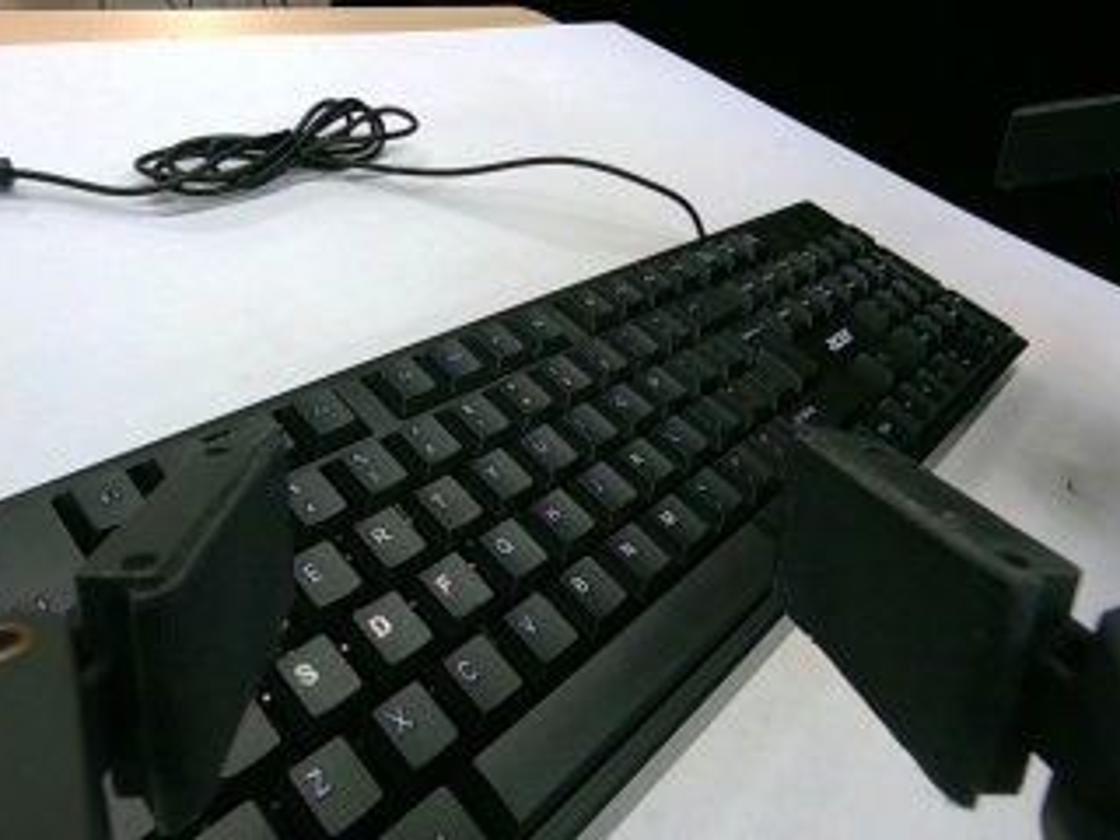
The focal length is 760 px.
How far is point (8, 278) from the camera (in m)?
0.234
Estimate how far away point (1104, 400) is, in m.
0.365
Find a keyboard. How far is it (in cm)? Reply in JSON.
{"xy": [533, 474], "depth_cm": 21.1}
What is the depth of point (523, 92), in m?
0.464
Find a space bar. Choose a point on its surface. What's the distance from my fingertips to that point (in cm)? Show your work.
Where the fingertips would meet: at (545, 463), depth ≈ 11.2 cm
Space bar: at (544, 754), depth ≈ 15.5 cm
Ahead = object depth - fingertip depth = 15.5 - 11.2 = 4.3 cm
Right of the fingertips ≈ 0.4 cm
Down from the fingertips ≈ 6.2 cm
Total distance = sqrt(ahead^2 + right^2 + down^2) = sqrt(4.3^2 + 0.4^2 + 6.2^2) = 7.6 cm
